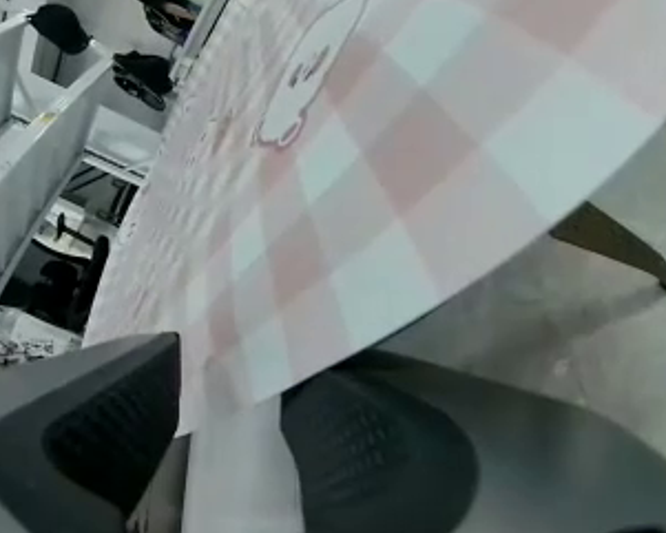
From the viewpoint of this photo, the surface at (9, 164) is 50.6 centimeters away.
Along the camera's viewing axis, the surface at (87, 284) is 155.6 centimeters out.
Seen from the camera, the surface at (105, 67) lies at a depth of 87.5 centimeters.
The estimated depth of the surface at (25, 116) from the camera is 101.0 centimeters.
